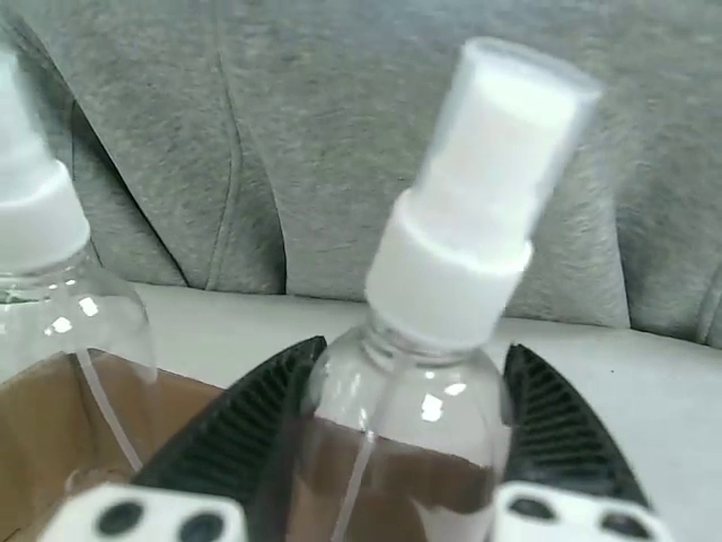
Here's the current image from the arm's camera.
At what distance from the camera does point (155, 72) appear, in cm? ~25.2 centimetres
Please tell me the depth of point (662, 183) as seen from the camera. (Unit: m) ~0.232 metres
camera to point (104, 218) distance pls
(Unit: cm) ~33.1 centimetres
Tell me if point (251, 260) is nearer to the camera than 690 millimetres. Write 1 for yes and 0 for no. 1
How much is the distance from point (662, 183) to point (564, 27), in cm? ~9.2 centimetres
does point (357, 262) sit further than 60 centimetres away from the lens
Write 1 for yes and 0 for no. 0
